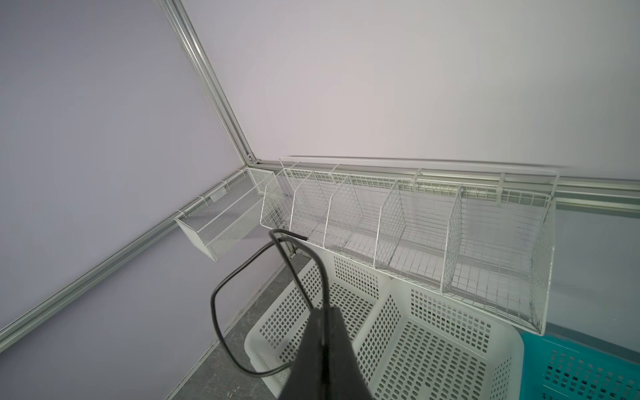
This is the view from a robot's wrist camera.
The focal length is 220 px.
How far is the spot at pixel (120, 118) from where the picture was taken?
20.8 in.
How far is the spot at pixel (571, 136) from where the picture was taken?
11.0 in.
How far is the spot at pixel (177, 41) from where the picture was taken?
23.4 in.
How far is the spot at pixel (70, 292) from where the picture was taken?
19.2 in.
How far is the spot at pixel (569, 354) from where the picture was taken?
15.2 in.
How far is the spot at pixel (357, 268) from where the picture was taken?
26.4 in.
